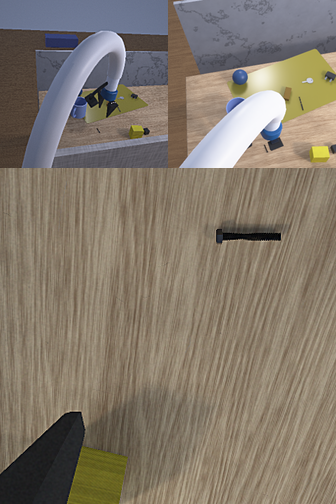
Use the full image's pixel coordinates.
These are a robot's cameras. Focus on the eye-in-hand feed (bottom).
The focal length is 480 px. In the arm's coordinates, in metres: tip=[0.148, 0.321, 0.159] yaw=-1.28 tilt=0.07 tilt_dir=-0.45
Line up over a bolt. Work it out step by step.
Bolt: at (247, 236)
Where the gripper would land: (216, 224)
Error right in the picture ≈ 0.014 m
Error up in the picture ≈ -0.004 m
Picture right, in the arm's axes = (cos(yaw), sin(yaw)) = (cos(-1.28), sin(-1.28)) = (0.287, -0.958)
Picture up, in the arm's axes = (-sin(yaw), cos(yaw)) = (0.958, 0.287)
Move = error right × picture right + error up × picture up = 0.014 × (0.287, -0.958) + (-0.004) × (0.958, 0.287) = (0.000, -0.015) m
Goal = tip + move = (0.148, 0.321) + (0.000, -0.015) = (0.148, 0.306) m
Distance to move = √(0.000² + (-0.015)²) = 0.015 m
Lined up before the move (within 0.02 m)? 0.015 < 0.02, so yes
